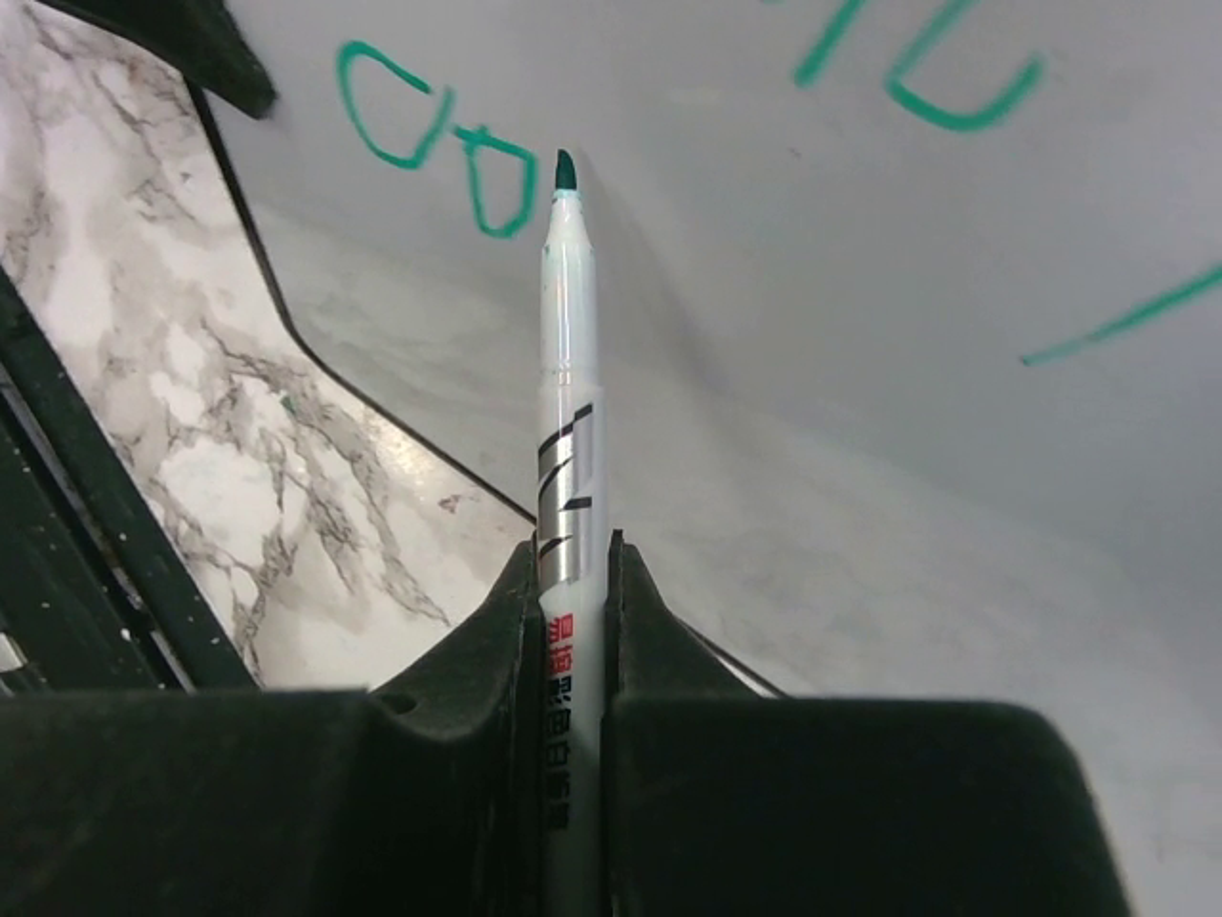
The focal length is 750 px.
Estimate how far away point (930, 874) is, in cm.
2.9
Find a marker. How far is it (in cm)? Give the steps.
Pixel: (575, 533)
Edge pixels: (537, 533), (608, 533)
Apparent size = 608 - 537 = 71 px
Real size ≈ 1.0 cm
Depth = focal length × real size / apparent size = 750 × 1.0 / 71 = 10.6 cm
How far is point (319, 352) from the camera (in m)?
0.30
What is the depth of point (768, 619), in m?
0.28
